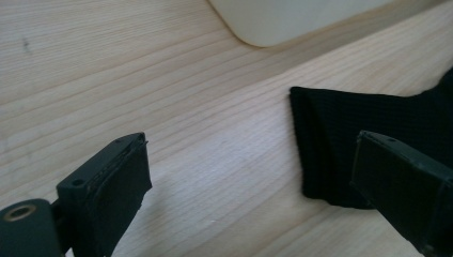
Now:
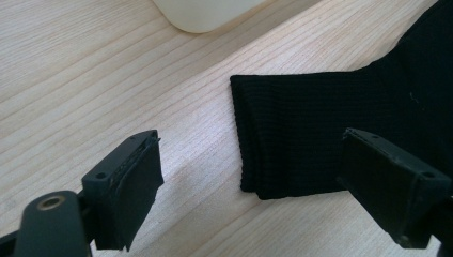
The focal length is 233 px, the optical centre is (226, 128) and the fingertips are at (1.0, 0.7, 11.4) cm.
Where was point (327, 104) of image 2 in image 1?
[385, 123]
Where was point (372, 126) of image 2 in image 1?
[428, 150]
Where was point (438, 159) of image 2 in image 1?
out of view
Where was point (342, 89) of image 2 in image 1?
[397, 111]
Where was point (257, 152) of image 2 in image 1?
[325, 157]
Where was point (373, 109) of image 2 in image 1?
[428, 133]
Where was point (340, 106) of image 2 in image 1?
[397, 126]
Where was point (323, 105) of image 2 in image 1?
[381, 123]
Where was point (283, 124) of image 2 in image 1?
[345, 136]
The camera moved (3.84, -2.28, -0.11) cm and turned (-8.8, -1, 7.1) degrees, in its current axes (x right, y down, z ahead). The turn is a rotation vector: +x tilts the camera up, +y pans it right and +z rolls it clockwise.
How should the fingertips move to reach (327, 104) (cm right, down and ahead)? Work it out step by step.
In image 1: (385, 123)
Lens distortion: small
Without the rotation = (385, 123) rotated by (8.8, 1, -7.1) degrees = (390, 66)
Disparity in x = 390 − 327 = 63 px
Pixels from centre = 390 − 226 = 164 px
Depth = (focal length × move right − pixels from centre × move ahead) ÷ disparity = (233 × 3.84 − 164 × (-0.11)) ÷ 63 = (894.72 − (-18.04)) ÷ 63 = 912.76 ÷ 63 = 14.5 cm
Right of the camera = (x − centre x) × depth ÷ focal length = (327 − 226) × 14.5 ÷ 233 = 6.3 cm
Down from the camera = (y − centre y) × depth ÷ focal length = (104 − 128) × 14.5 ÷ 233 = -1.5 cm
From the fingertips = (right, down, depth) − fingertips = (6.3, -1.5, 14.5) − (1.0, 0.7, 11.4) = (5.3, -2.2, 3.1) cm
Between the fingers? no
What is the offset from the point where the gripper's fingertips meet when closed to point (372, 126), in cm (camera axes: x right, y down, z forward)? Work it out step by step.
In image 1: (428, 150)
Lens distortion: small
Without the rotation = (428, 150) rotated by (8.8, 1, -7.1) degrees = (435, 88)
Disparity in x = 435 − 372 = 63 px
Pixels from centre = 435 − 226 = 209 px
Depth = (focal length × move right − pixels from centre × move ahead) ÷ disparity = (233 × 3.84 − 209 × (-0.11)) ÷ 63 = (894.72 − (-22.99)) ÷ 63 = 917.71 ÷ 63 = 14.6 cm
Right of the camera = (x − centre x) × depth ÷ focal length = (372 − 226) × 14.6 ÷ 233 = 9.1 cm
Down from the camera = (y − centre y) × depth ÷ focal length = (126 − 128) × 14.6 ÷ 233 = -0.1 cm
From the fingertips = (right, down, depth) − fingertips = (9.1, -0.1, 14.6) − (1.0, 0.7, 11.4) = (8.1, -0.8, 3.2) cm
Between the fingers? no
